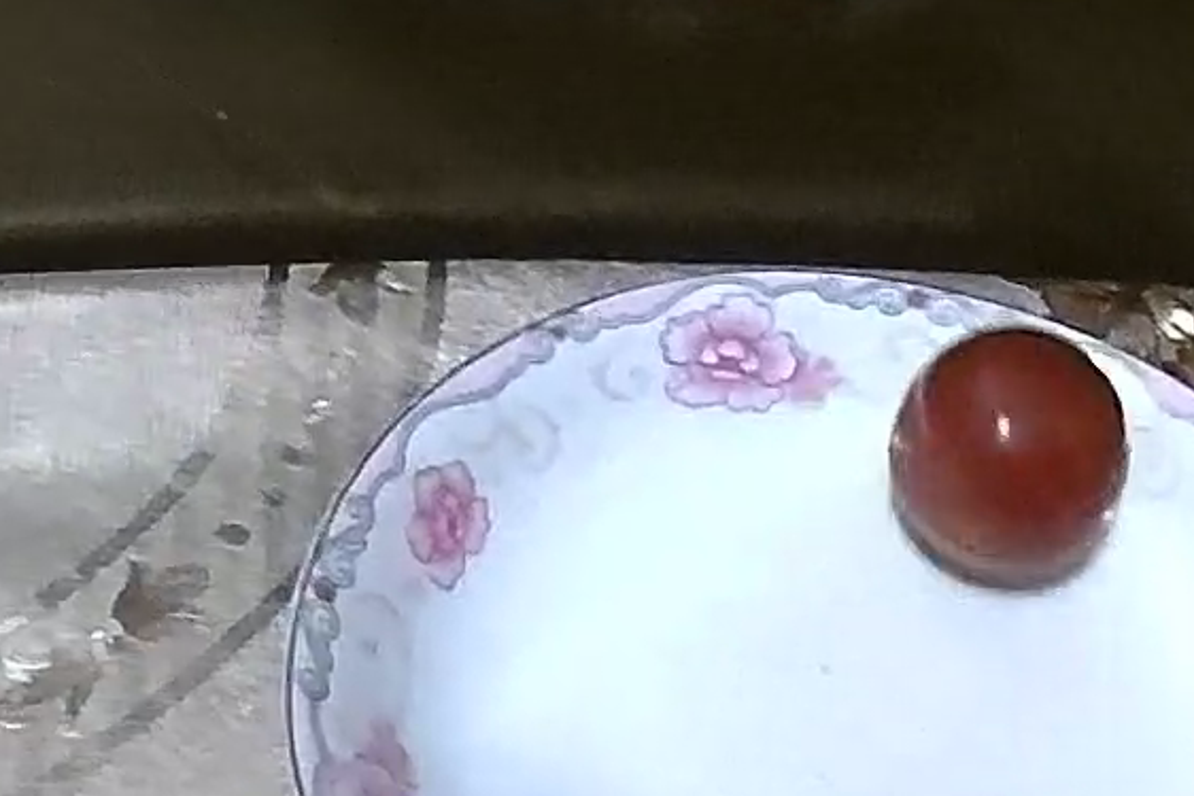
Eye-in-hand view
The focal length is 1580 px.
What's the dark tomato at 1010,431's width in mm? Format: JSON -> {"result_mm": 39}
The white flowered plate at 644,729 to the dark tomato at 1010,431, how far in mm? Format: JSON -> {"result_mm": 77}
Let me know the depth of the white flowered plate at 644,729. Answer in mm. Format: JSON -> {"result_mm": 245}
